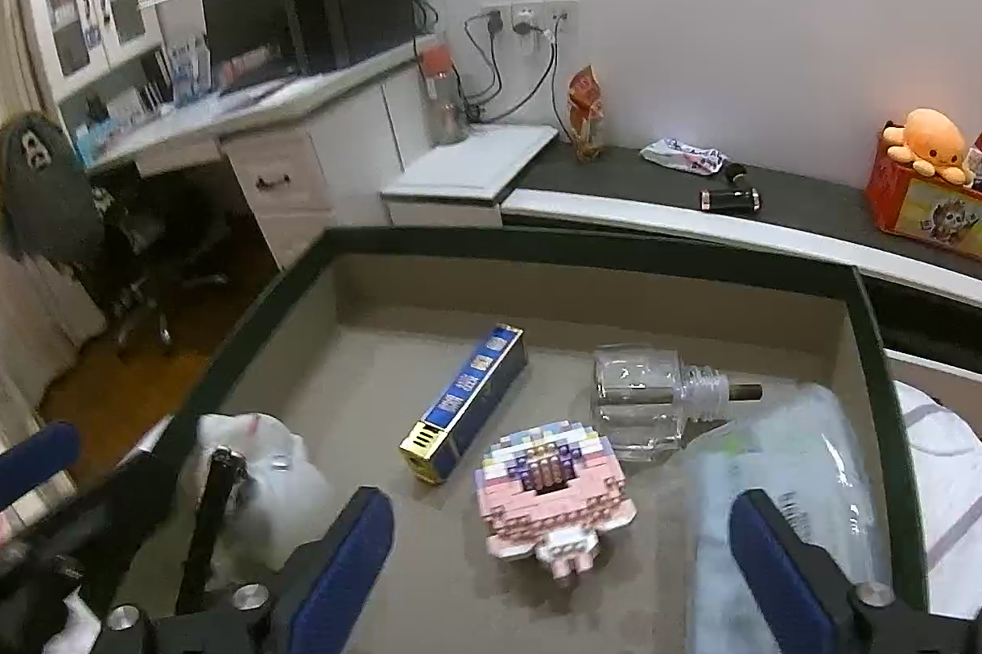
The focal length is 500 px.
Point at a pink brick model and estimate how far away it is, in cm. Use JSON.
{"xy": [552, 499], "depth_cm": 16.3}
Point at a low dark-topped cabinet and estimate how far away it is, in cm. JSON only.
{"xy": [810, 209], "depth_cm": 92.0}
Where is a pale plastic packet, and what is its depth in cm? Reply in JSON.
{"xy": [825, 485], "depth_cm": 15.0}
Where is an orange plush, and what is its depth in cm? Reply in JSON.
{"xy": [934, 133], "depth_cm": 67.9}
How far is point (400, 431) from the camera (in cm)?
22.1
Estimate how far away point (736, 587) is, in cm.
13.5
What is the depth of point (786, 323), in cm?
22.0
